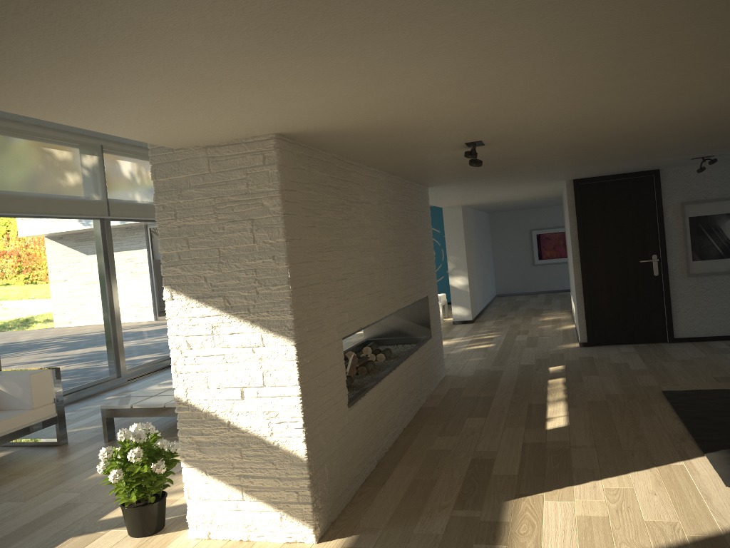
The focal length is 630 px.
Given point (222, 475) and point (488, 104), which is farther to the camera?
point (222, 475)

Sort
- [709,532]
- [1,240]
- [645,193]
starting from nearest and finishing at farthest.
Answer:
1. [709,532]
2. [1,240]
3. [645,193]

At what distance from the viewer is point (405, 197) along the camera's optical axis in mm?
5449

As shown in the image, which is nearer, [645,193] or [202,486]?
[202,486]

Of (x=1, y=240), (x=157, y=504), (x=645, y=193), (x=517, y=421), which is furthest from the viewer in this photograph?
(x=645, y=193)

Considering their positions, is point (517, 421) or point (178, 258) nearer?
point (178, 258)

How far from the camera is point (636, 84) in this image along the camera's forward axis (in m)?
2.67

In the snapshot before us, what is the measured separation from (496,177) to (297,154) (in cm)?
337

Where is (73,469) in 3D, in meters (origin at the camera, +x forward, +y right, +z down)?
(4.57, -2.11, 1.47)

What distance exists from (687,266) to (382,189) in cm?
413

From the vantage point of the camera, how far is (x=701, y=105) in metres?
3.34

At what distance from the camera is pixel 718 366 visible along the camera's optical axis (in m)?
5.78

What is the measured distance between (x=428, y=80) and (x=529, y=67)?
358 millimetres

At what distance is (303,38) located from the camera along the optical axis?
1.72m

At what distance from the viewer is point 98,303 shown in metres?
7.60

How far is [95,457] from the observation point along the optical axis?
4.81m

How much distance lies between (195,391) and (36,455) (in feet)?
8.95

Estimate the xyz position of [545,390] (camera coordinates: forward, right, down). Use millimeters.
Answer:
(5515, 1570, 1088)

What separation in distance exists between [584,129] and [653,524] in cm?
216

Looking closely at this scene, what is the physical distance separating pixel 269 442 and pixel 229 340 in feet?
1.73

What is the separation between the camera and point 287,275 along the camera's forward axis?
2979 mm

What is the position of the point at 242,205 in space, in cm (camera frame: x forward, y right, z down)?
(302, -58, -29)

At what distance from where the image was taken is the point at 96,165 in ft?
25.2
